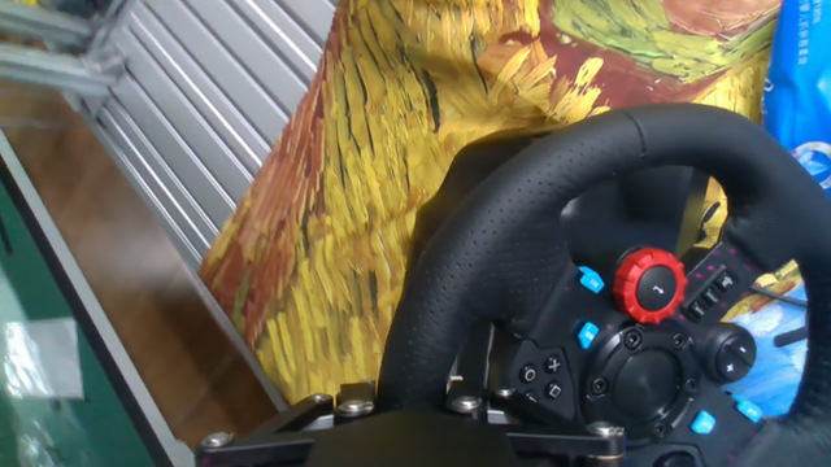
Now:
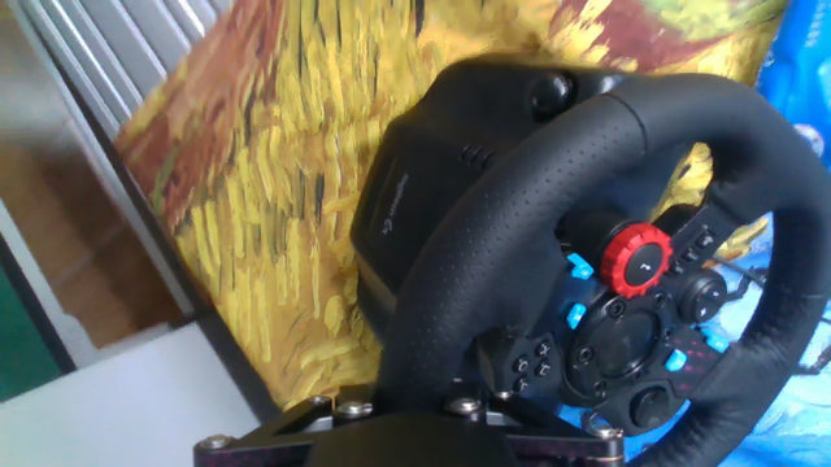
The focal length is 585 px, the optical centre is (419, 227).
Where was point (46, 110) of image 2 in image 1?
[162, 257]
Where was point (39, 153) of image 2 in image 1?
[160, 300]
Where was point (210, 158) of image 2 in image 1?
[278, 273]
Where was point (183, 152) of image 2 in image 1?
[255, 271]
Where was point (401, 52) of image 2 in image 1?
[426, 148]
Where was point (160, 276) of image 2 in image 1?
[270, 401]
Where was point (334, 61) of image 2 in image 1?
[370, 167]
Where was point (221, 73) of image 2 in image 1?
[279, 196]
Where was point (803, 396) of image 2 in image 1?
out of view
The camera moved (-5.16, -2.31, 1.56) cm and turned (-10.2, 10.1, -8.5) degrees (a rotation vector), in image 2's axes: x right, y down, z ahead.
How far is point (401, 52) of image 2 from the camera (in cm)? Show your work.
Same point in image 1: (426, 148)
Lens distortion: small
With the camera's turn undone = (426, 148) rotated by (10.2, -10.1, 8.5) degrees = (341, 31)
Parallax in x = 341 - 401 = -60 px
Pixels from centre = 341 - 419 = -78 px
Depth = (focal length × move right - pixels from centre × move ahead) / parallax = (585 × (-5.16) - (-78) × 1.56) / (-60) = (-3018.6 - (-121.68)) / (-60) = -2896.92 / (-60) = 48.3 cm
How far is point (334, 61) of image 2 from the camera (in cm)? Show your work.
Same point in image 1: (370, 167)
Lens distortion: small
With the camera's turn undone = (370, 167) rotated by (10.2, -10.1, 8.5) degrees = (278, 40)
Parallax in x = 278 - 334 = -56 px
Pixels from centre = 278 - 419 = -141 px
Depth = (focal length × move right - pixels from centre × move ahead) / parallax = (585 × (-5.16) - (-141) × 1.56) / (-56) = (-3018.6 - (-219.96)) / (-56) = -2798.64 / (-56) = 50.0 cm
